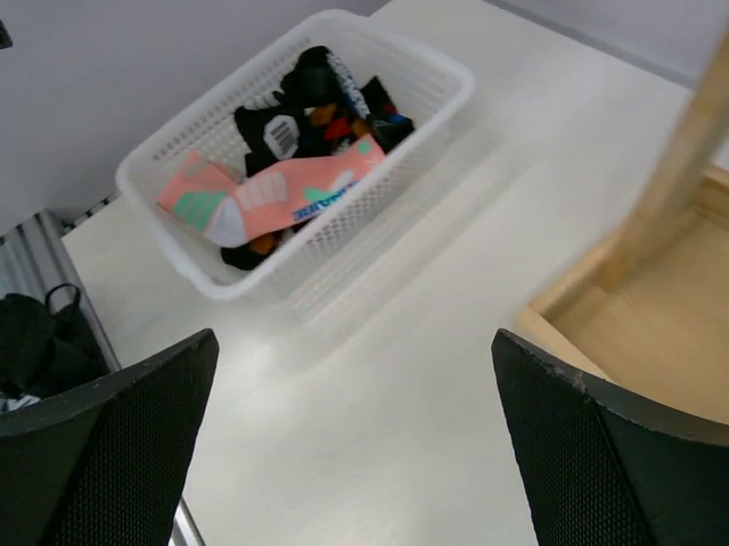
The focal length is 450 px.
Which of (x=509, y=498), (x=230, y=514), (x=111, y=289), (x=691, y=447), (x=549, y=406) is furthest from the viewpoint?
(x=111, y=289)

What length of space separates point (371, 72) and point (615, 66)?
11.96 inches

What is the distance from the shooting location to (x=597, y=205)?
1.531ft

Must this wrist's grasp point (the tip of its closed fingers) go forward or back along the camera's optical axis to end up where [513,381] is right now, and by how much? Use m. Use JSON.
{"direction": "back", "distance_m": 0.020}

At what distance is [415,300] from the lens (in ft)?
1.517

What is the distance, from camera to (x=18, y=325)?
401 millimetres

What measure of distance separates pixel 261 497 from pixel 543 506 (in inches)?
14.07

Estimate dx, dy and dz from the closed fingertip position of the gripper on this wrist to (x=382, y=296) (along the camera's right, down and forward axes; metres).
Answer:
(0.022, 0.001, 0.325)

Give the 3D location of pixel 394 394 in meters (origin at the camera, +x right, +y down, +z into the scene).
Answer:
(0.028, 0.111, 0.422)

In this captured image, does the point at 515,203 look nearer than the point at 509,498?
No

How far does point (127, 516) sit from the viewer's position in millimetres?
92

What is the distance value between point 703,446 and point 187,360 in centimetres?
11.3

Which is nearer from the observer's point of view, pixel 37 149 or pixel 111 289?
pixel 111 289

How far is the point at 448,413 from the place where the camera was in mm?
403

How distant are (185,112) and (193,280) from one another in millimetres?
237

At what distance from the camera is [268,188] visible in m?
0.502

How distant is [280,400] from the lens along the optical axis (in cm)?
44.4

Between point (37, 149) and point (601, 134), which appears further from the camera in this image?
point (37, 149)

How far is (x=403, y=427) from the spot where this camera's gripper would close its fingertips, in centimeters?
28.5

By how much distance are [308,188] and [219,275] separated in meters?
0.149

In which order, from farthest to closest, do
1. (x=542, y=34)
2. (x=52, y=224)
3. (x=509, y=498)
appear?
(x=52, y=224) → (x=542, y=34) → (x=509, y=498)

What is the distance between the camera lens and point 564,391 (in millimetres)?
98

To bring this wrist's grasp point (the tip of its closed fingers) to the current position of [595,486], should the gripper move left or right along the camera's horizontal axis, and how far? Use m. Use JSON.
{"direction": "right", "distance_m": 0.048}

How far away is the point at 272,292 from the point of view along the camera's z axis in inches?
18.25

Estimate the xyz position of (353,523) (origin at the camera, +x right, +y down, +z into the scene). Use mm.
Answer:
(-9, 211, 377)

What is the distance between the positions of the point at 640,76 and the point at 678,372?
0.368 meters

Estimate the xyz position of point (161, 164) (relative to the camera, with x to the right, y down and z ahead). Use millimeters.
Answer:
(-243, -135, 530)
